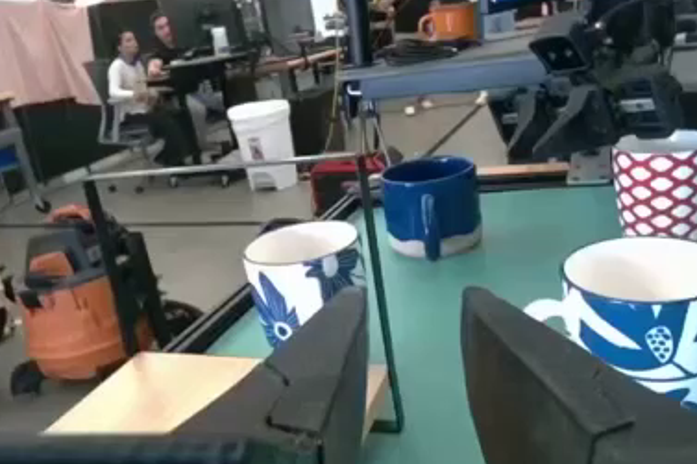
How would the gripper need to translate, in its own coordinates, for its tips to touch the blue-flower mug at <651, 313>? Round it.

0.12 metres right, 0.08 metres down, 0.15 metres forward

